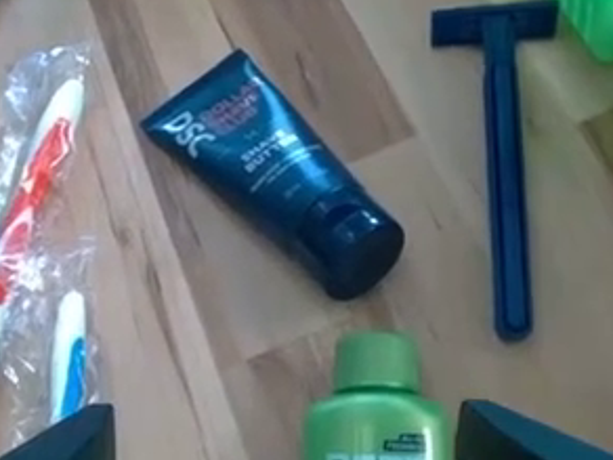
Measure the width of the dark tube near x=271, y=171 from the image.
0.032 m
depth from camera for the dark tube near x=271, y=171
0.199 m
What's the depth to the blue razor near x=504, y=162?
0.197 m
